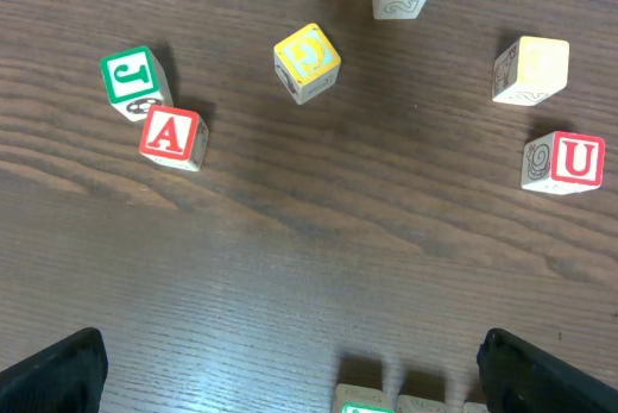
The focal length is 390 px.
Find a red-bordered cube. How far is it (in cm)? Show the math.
Location: (174, 138)
Edges: (144, 131), (205, 144)
Apparent size = sqrt((205 - 144)**2 + (144 - 131)**2) = 62 px
Actual size ~ 3.7 cm
Depth = focal length * actual size / apparent size = 390 * 3.7 / 62 = 23.3 cm
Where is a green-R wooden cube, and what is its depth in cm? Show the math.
Location: (132, 69)
Edges: (107, 92), (165, 75)
Apparent size = sqrt((165 - 107)**2 + (92 - 75)**2) = 60 px
Actual size ~ 3.6 cm
Depth = focal length * actual size / apparent size = 390 * 3.6 / 60 = 23.4 cm
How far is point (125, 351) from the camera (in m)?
0.244
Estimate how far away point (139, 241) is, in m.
0.250
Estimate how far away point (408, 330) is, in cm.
24.4
